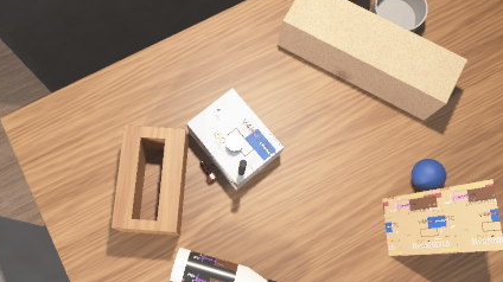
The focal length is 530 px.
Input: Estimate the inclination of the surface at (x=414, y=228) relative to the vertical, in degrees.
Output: 29 degrees
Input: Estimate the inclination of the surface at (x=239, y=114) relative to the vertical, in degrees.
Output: 90 degrees
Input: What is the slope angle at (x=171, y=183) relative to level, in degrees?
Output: 0 degrees
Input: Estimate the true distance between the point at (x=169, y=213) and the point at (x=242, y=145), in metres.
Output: 0.13 metres
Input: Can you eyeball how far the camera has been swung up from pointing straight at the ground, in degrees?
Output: 14 degrees
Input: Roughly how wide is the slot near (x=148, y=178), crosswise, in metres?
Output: 0.03 metres
